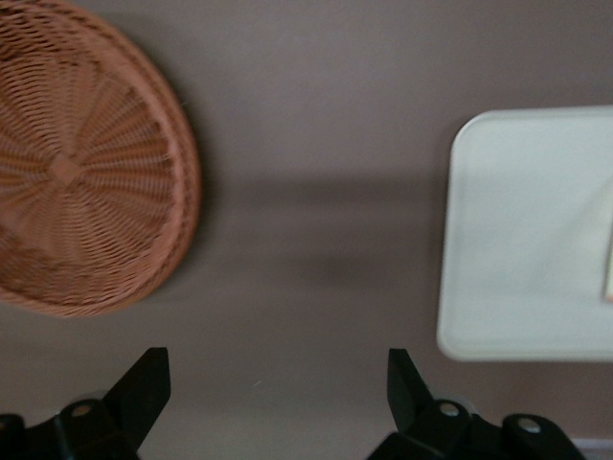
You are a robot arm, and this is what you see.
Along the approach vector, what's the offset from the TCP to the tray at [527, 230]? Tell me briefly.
About 215 millimetres, forward only.
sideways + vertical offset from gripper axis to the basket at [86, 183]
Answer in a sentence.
It's 217 millimetres left and 68 millimetres up in the gripper's frame.
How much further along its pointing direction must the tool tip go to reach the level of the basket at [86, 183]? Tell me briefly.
Around 234 millimetres forward.
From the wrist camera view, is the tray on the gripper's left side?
No
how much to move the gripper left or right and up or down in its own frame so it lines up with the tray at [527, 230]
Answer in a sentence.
To center the tray at [527, 230] on the tool axis, the gripper moves 234 millimetres right and 22 millimetres up.
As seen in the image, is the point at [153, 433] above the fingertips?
No.
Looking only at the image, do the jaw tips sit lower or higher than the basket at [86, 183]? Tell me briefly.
The jaw tips are lower in the image.
